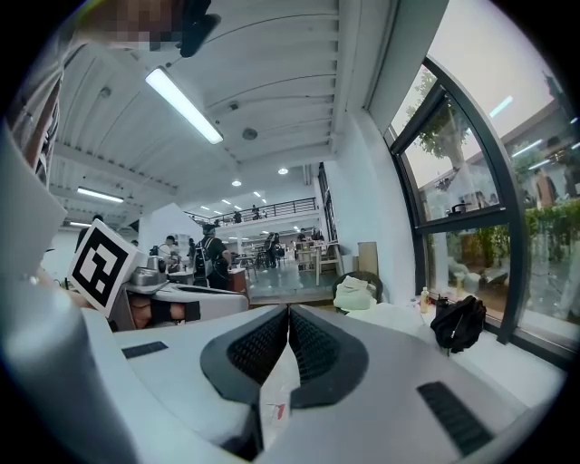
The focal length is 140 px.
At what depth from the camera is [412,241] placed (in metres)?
1.05

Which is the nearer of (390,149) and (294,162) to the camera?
(390,149)

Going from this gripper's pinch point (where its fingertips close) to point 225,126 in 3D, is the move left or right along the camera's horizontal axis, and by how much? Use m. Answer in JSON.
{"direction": "left", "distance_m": 0.917}

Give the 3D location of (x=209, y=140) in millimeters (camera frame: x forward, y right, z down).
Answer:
(1402, -1029, -1231)

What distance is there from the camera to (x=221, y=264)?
74.08 inches

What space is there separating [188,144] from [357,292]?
3063mm

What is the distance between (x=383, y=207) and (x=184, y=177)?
11.725ft

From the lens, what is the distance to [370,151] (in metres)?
1.16

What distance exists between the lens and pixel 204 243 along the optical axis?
5.896 feet

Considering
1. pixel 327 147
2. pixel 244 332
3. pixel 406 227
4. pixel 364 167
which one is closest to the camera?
pixel 244 332

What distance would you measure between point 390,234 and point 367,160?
31.90 inches

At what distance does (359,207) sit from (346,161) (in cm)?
77.0

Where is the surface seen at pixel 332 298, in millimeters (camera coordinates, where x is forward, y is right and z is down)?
(1935, 647, 951)

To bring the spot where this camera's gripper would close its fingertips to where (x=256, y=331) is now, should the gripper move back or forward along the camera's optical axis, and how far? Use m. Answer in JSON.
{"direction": "back", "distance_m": 0.038}

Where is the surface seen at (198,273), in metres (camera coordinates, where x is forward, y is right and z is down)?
(1.693, -1.282, 0.521)

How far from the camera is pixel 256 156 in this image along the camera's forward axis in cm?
238.1

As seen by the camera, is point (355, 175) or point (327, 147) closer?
point (355, 175)

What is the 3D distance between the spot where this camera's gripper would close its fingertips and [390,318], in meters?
1.16

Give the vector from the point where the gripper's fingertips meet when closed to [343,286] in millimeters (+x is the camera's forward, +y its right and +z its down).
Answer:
(1262, 580, 490)

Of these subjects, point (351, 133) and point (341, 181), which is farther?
point (341, 181)

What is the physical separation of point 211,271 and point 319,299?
165.8cm

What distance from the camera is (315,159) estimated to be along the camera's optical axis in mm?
2342

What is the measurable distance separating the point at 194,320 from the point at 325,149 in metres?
2.88

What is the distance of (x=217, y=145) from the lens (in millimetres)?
1797

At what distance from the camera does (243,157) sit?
7.646 ft

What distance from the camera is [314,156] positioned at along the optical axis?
2309 mm

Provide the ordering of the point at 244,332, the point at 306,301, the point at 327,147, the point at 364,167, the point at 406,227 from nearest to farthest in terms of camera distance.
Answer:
the point at 244,332 < the point at 406,227 < the point at 364,167 < the point at 306,301 < the point at 327,147
